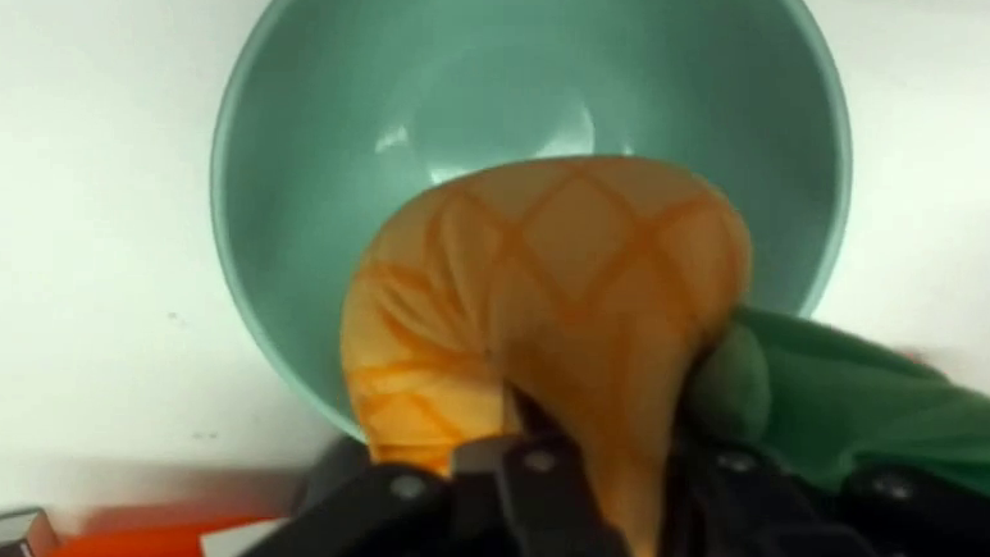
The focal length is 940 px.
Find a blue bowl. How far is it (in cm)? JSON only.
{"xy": [348, 71], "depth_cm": 27.5}
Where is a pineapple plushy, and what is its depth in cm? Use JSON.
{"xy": [568, 251], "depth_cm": 15.0}
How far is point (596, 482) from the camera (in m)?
0.138
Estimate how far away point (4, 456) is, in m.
0.397
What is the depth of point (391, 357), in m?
0.168
